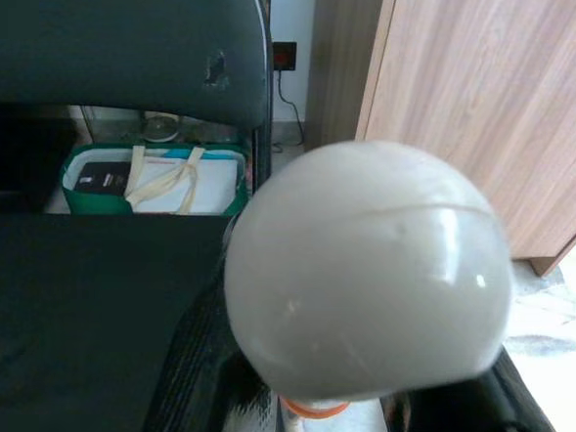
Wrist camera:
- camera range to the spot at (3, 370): 37.3 centimeters
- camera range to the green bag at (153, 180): 81.3 centimeters
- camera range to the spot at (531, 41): 52.7 centimeters
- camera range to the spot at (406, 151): 6.9 centimeters
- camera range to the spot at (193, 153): 85.1 centimeters
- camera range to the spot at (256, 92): 36.6 centimeters
